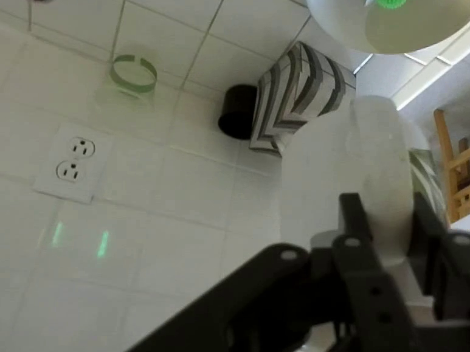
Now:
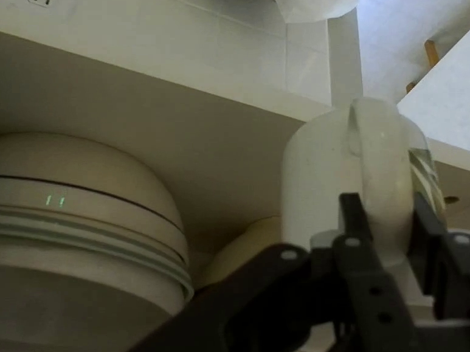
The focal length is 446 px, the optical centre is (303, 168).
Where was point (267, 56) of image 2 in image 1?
[277, 207]
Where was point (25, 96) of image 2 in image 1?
out of view
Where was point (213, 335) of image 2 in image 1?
on the gripper
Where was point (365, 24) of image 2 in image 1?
hidden
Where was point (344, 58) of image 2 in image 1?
hidden
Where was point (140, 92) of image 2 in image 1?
out of view
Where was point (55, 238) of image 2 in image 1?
out of view
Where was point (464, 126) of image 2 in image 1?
hidden
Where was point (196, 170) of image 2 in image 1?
out of view
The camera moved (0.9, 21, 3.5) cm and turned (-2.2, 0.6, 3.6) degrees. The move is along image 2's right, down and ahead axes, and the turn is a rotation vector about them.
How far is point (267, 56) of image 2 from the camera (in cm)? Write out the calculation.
In image 1: (277, 207)
Lens distortion: small
Without the rotation = (277, 207) rotated by (2.2, -0.6, -3.6) degrees = (274, 192)
Shift in y = 192 − 56 = 136 px
Pixels from centre = 192 − 168 = 24 px
Depth = (focal length × move down − pixels from centre × move ahead) / shift = (446 × 21 − 24 × 3.5) / 136 = (9366 − 84) / 136 = 9282 / 136 = 68.2 cm
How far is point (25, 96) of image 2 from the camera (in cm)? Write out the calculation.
In image 1: out of view, so can't triangulate
Depth ≈ 24.6 cm
